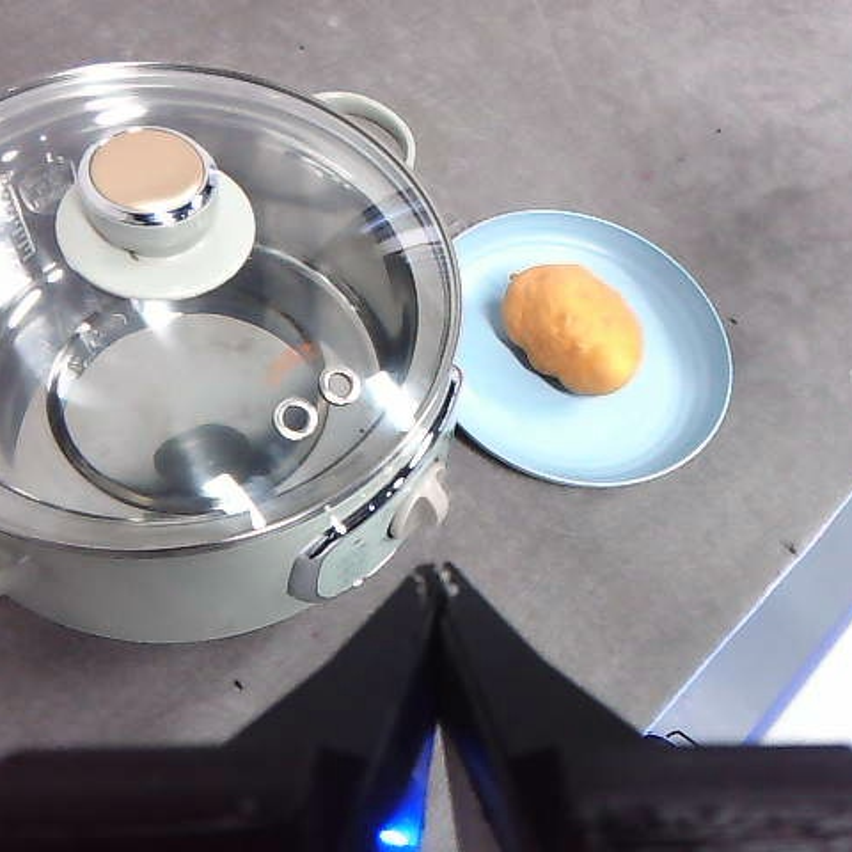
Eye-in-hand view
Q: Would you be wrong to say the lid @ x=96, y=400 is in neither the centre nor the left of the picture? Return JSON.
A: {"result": "yes"}
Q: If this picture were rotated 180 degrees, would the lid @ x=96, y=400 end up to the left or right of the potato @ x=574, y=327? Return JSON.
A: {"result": "right"}
